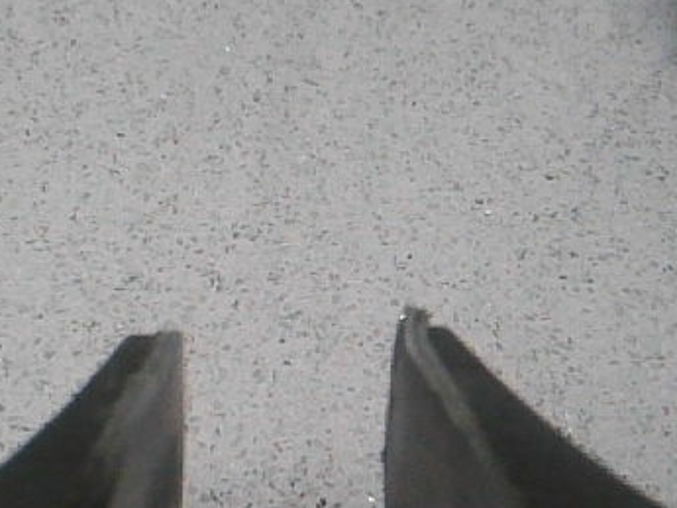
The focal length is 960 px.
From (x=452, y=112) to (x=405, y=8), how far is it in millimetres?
59

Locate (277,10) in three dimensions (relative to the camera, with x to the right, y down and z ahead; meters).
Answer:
(-0.026, -0.103, 0.400)

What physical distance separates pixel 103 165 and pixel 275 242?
7.0 centimetres

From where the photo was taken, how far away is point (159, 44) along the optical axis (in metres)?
0.381

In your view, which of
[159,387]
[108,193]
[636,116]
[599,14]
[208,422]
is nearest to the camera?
[159,387]

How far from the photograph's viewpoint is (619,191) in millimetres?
376

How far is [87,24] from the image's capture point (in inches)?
15.01

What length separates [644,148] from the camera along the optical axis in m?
0.389

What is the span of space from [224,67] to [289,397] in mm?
140

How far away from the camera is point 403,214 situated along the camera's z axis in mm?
356

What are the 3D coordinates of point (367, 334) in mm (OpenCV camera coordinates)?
(10, 27, 330)

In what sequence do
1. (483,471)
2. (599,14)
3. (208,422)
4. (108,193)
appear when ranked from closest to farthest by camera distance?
(483,471), (208,422), (108,193), (599,14)

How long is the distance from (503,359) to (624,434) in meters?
0.044

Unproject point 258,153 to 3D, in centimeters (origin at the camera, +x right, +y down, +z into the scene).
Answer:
(-3.0, -3.8, 36.1)

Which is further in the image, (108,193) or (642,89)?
(642,89)

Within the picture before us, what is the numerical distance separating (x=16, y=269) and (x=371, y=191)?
130mm

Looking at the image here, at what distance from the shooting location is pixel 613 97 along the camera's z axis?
40.1 centimetres

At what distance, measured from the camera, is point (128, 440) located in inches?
3.59

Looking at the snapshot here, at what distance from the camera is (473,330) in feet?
1.104

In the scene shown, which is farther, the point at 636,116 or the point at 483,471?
the point at 636,116

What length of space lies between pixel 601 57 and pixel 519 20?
0.125 ft

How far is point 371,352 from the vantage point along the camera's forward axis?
0.327 meters
